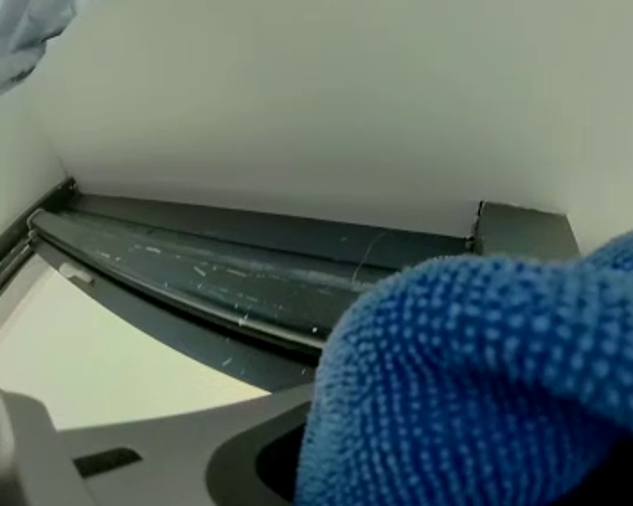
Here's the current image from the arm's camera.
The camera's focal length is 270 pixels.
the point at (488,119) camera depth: 14.4cm.
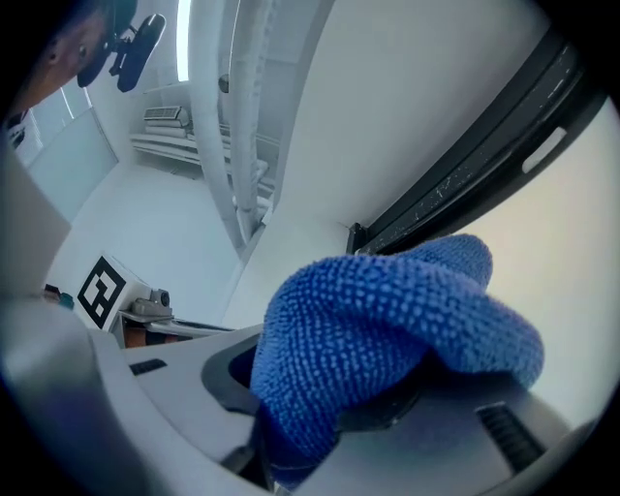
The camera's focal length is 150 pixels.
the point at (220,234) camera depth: 142.4cm.
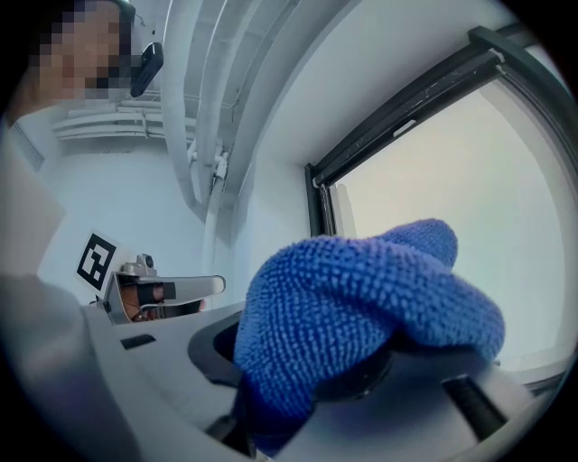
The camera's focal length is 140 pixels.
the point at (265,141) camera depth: 50.8cm.
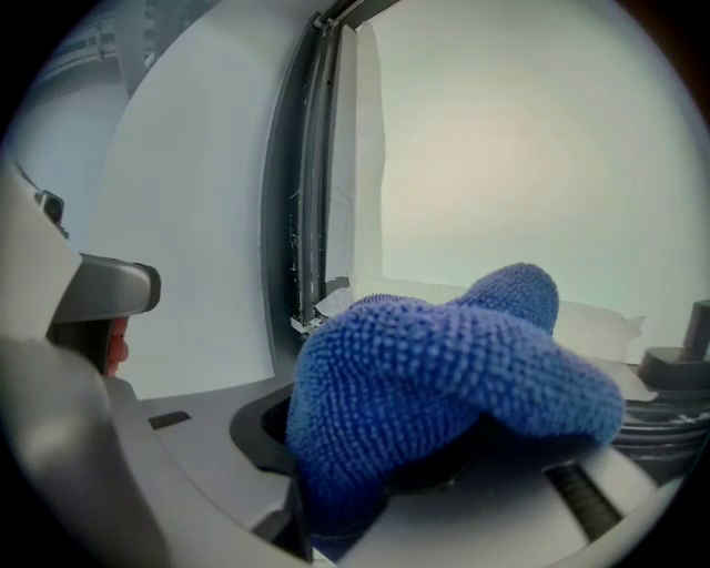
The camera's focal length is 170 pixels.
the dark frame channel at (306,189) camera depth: 19.2cm.
